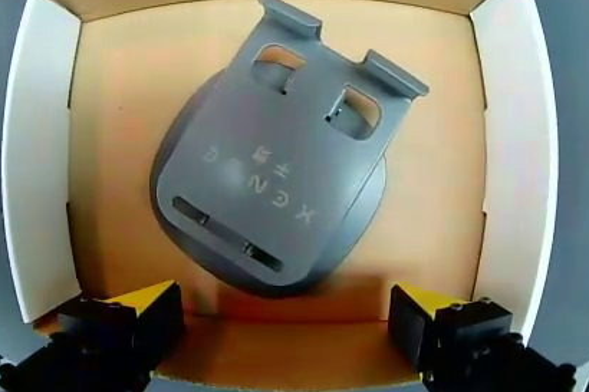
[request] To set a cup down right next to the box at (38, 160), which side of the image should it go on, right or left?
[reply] left
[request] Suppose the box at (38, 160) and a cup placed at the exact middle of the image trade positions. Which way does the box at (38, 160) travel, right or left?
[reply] right
